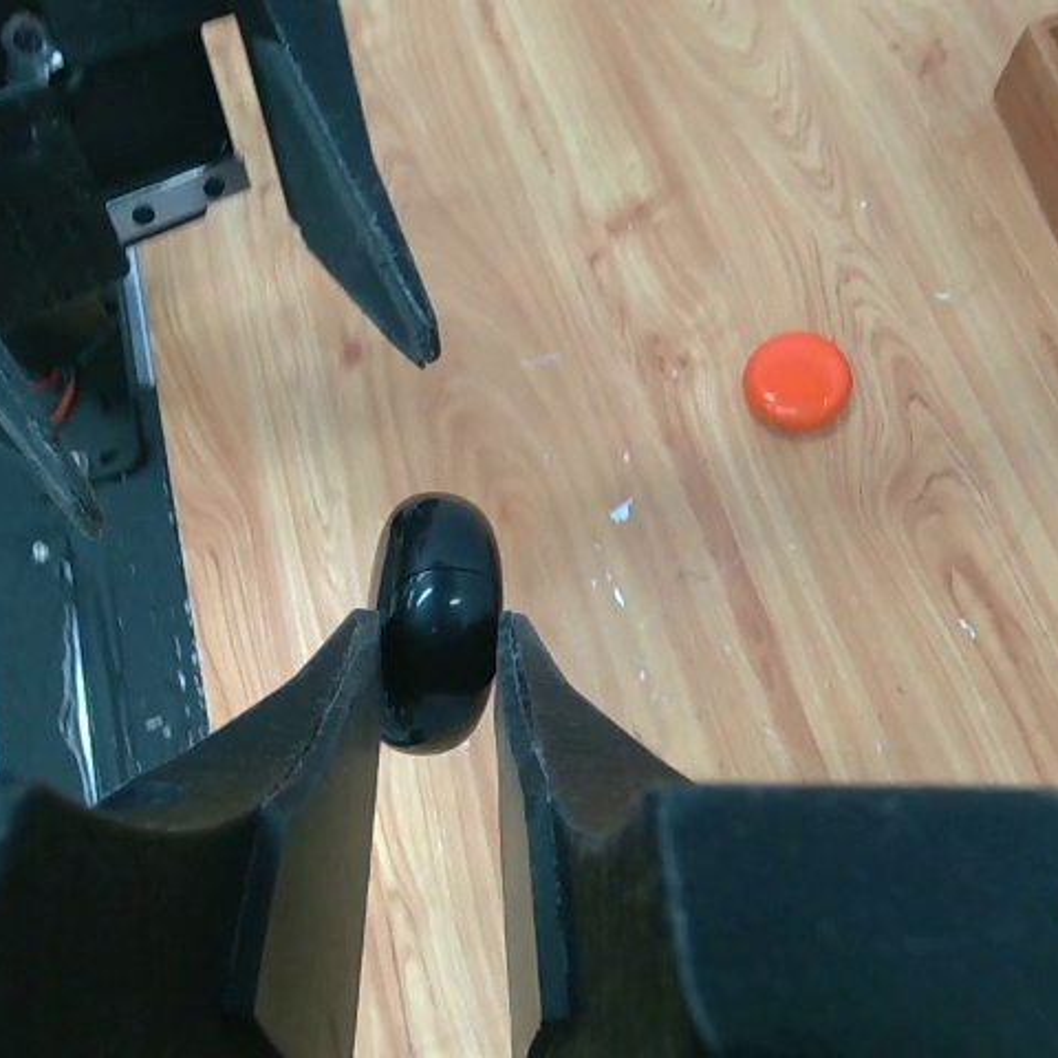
In the real world, how wide is the black earbud in cm?
Approx. 2.0 centimetres
Length of the black earbud in cm?
Approx. 4.6 centimetres
